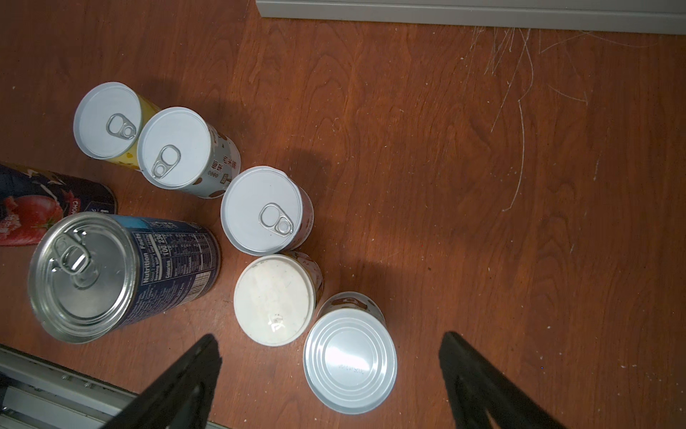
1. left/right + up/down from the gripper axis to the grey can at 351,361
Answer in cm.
It's 2.0 centimeters right and 10.0 centimeters down in the gripper's frame.
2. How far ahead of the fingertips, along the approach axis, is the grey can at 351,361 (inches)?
2.3 inches forward.
